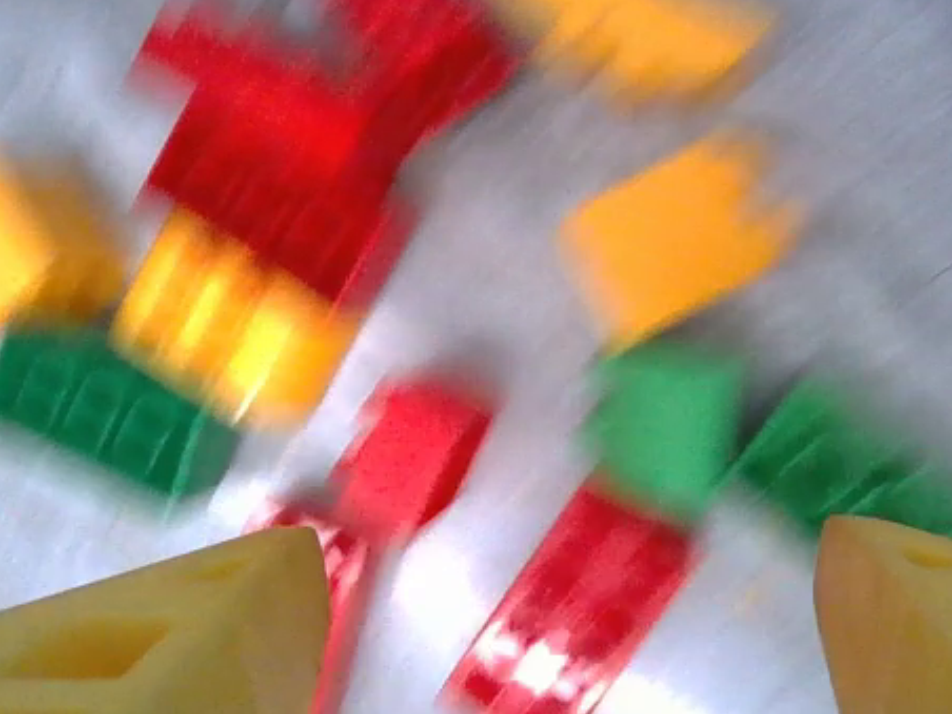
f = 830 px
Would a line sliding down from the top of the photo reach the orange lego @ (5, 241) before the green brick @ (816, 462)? yes
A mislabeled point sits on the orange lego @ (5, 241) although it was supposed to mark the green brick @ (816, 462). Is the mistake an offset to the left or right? left
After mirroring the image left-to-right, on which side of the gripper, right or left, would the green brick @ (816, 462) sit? left
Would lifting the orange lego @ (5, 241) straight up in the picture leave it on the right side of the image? no
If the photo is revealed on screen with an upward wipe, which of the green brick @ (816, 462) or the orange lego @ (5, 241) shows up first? the green brick
